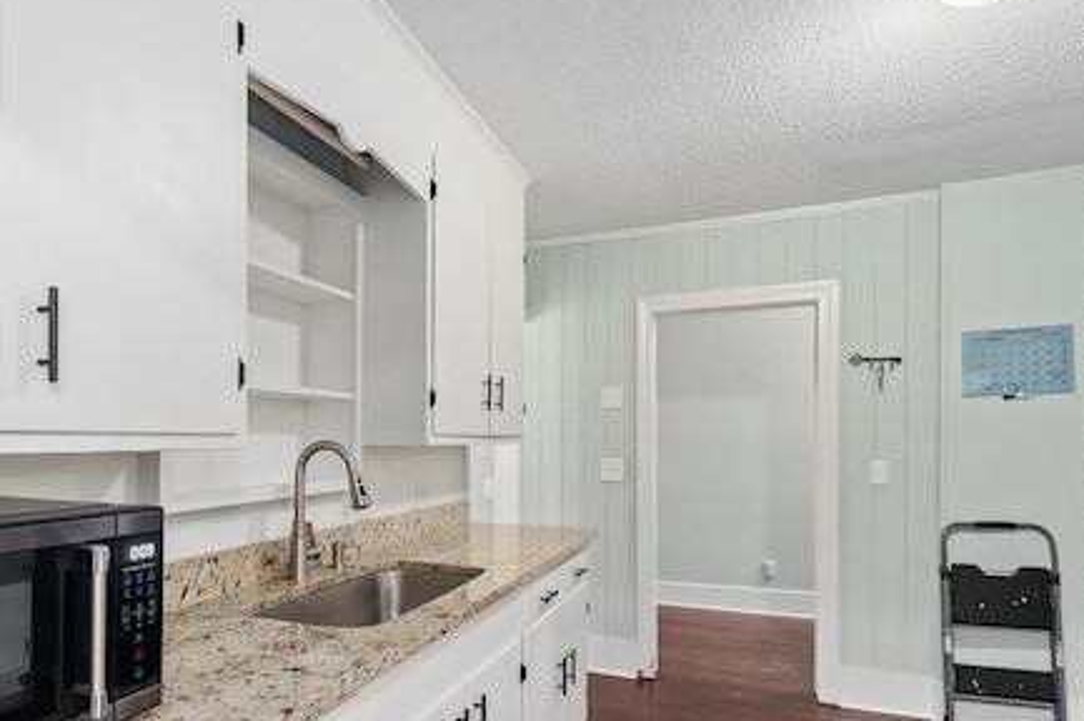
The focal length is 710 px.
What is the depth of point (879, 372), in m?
3.420
